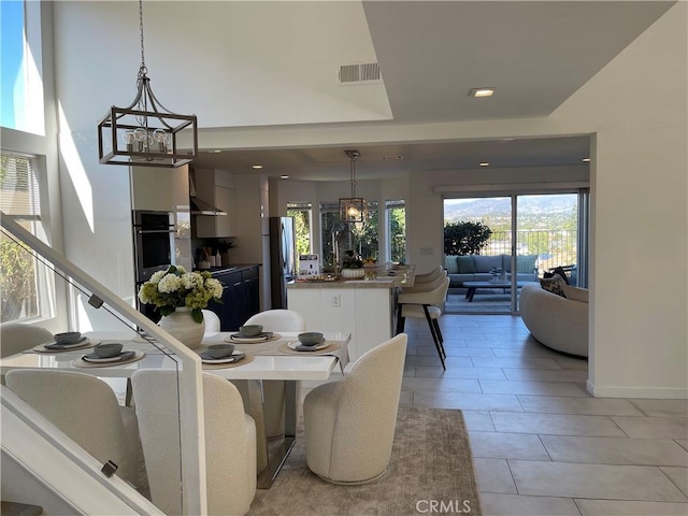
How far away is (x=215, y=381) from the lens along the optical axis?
224 cm

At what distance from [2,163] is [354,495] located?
4.13m

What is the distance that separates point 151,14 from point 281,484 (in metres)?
4.29

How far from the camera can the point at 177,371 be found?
1.78 meters

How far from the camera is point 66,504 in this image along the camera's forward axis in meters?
1.63

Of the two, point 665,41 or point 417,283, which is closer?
point 665,41

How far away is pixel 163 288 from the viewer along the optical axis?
2814 mm

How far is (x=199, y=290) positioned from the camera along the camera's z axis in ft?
9.54

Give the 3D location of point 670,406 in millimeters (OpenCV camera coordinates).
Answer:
(2677, 1222, 4129)

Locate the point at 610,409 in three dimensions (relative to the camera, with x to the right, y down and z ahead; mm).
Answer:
(2167, 1230, 4098)

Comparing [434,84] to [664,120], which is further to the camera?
[664,120]

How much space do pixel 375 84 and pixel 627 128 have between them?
84.8 inches

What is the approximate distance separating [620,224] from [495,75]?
1986 millimetres

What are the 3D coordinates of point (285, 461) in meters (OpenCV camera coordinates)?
(-0.37, 1.30, 3.21)

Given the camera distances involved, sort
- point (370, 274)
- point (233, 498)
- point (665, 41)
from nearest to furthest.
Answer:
point (233, 498)
point (665, 41)
point (370, 274)

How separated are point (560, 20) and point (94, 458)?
2731 millimetres

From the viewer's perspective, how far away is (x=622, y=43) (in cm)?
265

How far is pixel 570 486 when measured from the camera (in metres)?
2.91

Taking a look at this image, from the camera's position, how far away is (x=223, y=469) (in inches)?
93.7

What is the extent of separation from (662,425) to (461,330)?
11.8ft

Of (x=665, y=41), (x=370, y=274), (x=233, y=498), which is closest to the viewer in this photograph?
(x=233, y=498)

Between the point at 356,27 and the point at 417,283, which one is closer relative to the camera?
the point at 356,27

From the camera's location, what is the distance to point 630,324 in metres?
4.31
